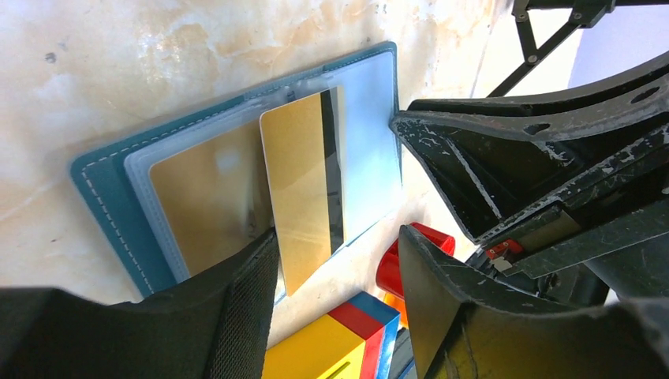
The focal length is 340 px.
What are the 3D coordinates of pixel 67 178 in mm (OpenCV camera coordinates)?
(-76, -3, 94)

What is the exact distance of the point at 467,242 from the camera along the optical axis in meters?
0.408

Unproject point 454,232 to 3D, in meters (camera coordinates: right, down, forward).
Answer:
(0.120, 0.045, 0.357)

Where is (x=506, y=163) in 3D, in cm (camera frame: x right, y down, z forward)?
(7.6, -1.2, 15.5)

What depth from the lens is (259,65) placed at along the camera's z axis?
0.423ft

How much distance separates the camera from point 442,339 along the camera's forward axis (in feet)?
0.274

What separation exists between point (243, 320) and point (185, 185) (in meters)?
0.051

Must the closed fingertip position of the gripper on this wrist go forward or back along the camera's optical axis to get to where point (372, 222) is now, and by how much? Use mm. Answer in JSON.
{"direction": "forward", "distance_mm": 71}

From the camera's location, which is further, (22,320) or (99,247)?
(99,247)

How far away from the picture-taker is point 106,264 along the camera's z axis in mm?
108

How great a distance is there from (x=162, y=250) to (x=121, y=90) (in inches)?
2.13

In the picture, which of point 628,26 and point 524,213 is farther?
point 628,26

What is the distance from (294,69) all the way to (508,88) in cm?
20.9

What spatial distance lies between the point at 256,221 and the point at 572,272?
16.35 inches

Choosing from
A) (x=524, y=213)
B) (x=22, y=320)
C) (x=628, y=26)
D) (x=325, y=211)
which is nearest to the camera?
(x=22, y=320)

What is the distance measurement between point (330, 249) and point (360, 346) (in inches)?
2.45

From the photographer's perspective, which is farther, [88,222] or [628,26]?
[628,26]

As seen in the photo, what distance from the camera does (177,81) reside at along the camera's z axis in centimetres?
10.9

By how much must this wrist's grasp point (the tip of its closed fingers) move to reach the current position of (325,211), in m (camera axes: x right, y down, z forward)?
(-0.007, -0.009, 0.019)

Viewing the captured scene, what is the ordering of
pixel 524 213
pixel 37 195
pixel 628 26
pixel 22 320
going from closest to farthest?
pixel 22 320 → pixel 37 195 → pixel 524 213 → pixel 628 26

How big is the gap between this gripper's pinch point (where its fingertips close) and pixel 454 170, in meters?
0.073

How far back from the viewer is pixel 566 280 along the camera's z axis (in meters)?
0.405

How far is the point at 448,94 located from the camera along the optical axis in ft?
0.838

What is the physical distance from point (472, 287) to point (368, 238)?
147 mm

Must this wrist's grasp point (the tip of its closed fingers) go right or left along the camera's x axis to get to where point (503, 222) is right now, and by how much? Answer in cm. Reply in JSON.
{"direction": "right", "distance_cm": 7.4}

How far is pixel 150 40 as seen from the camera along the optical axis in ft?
0.326

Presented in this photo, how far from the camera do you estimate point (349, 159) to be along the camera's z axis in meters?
0.174
